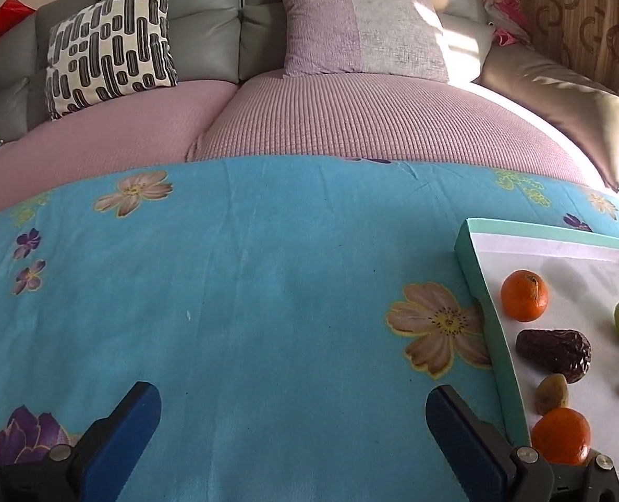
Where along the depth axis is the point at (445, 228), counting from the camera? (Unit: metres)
about 0.261 m
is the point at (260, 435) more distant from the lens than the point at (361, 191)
no
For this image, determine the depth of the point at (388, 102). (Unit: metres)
about 0.470 m
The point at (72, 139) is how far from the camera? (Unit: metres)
about 0.465 m
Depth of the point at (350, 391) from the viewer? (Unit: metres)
about 0.161 m
